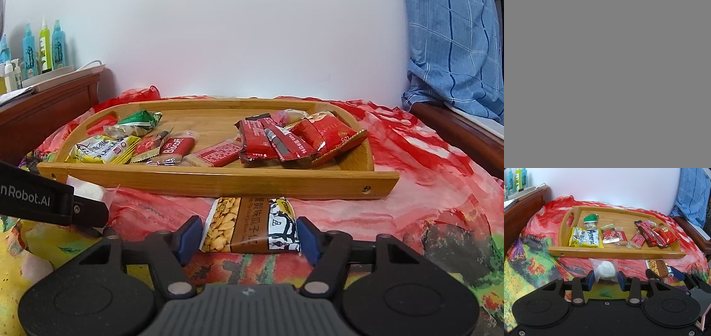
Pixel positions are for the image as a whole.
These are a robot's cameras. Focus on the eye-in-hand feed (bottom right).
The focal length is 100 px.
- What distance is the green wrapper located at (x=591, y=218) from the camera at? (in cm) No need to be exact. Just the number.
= 26
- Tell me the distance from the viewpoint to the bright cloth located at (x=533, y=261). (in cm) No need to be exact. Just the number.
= 18
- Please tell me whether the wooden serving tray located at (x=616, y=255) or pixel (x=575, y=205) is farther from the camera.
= pixel (x=575, y=205)
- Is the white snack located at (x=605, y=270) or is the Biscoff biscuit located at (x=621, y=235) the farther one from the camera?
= Biscoff biscuit
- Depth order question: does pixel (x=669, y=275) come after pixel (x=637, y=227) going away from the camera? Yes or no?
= no
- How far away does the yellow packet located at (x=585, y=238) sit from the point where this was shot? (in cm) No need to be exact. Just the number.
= 22
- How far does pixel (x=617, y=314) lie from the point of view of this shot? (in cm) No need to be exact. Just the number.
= 5
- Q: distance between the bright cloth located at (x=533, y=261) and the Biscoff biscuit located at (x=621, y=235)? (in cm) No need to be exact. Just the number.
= 23
